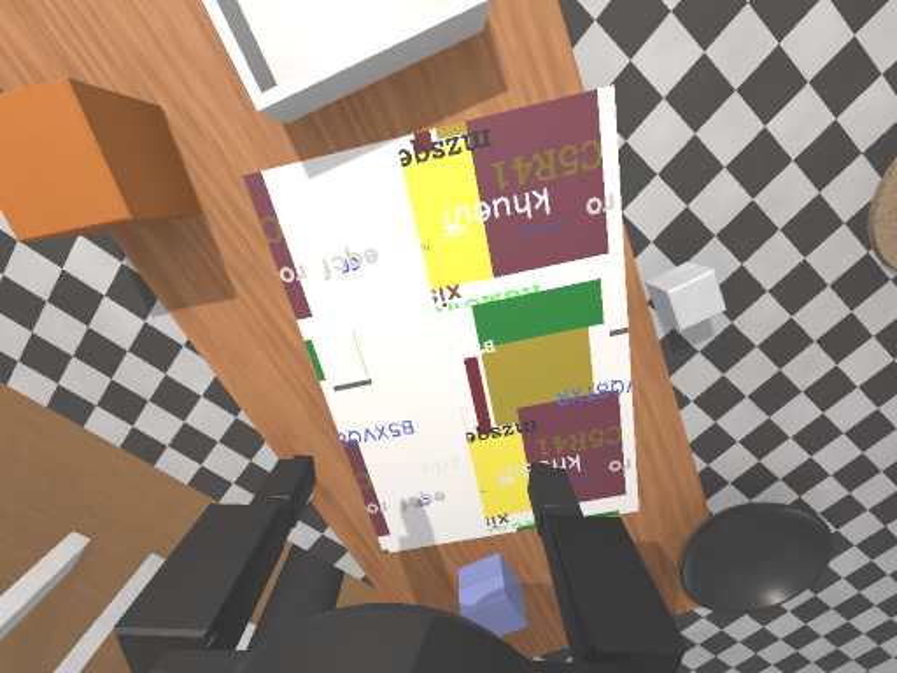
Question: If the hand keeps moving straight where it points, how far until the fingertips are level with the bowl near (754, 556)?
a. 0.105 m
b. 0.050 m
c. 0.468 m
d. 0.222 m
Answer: a

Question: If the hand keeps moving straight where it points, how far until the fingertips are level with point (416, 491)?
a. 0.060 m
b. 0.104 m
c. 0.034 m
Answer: b

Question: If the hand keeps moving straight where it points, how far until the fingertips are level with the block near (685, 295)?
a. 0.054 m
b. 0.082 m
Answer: b

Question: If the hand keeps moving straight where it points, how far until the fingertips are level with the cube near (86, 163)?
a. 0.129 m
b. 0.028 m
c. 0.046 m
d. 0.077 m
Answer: c

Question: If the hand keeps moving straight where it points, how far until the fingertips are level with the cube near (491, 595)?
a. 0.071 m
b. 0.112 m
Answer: a

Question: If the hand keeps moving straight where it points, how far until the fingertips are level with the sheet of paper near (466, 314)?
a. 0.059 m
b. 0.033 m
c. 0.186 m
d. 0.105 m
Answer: d

